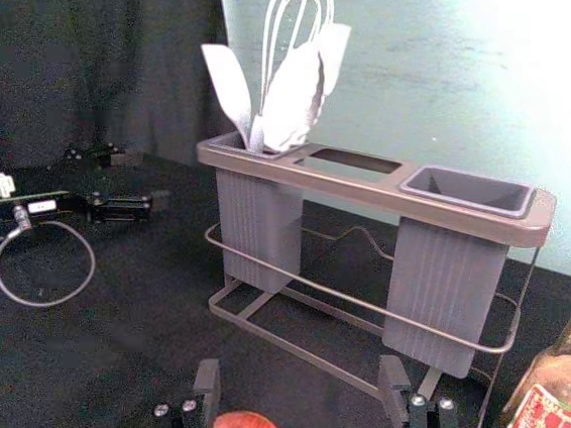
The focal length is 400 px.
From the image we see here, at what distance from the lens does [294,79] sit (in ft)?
0.822

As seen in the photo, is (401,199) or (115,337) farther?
(115,337)

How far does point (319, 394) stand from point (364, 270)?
17.6cm

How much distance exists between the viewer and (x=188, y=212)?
1.825 ft

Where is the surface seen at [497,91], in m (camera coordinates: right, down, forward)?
(0.348, -0.201, 0.665)

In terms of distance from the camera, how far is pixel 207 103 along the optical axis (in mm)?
892

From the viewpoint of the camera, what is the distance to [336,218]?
0.548 m

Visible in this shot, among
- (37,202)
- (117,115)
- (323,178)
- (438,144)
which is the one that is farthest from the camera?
(117,115)

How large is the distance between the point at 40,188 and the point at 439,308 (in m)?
0.332

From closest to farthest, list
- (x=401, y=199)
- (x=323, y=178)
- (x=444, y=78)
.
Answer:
(x=401, y=199) → (x=323, y=178) → (x=444, y=78)

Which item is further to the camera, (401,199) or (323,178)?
(323,178)

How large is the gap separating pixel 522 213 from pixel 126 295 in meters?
0.347

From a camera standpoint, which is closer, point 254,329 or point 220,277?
point 254,329

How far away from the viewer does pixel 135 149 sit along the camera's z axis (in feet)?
1.400

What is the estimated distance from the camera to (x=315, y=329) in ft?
1.167

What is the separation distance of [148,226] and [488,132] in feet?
1.903

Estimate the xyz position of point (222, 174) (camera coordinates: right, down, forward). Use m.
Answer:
(-0.049, -0.031, 0.309)

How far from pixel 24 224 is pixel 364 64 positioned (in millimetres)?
651

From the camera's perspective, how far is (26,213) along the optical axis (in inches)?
13.09

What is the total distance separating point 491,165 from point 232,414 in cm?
65.1

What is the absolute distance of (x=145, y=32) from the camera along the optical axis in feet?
2.653

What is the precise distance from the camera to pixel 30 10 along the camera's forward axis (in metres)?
0.655

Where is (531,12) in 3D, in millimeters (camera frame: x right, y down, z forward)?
(363, -298, 605)
